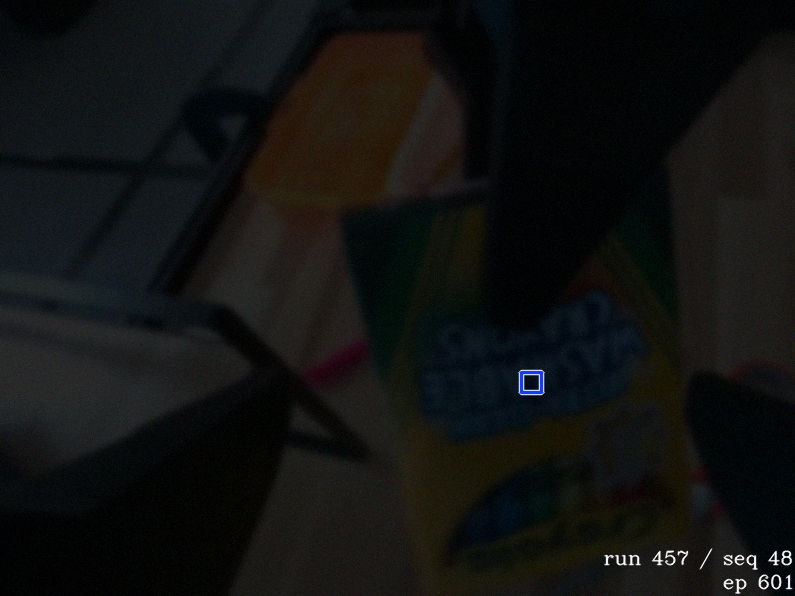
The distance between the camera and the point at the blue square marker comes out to 0.121m.
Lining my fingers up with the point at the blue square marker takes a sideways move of 0.008m right.
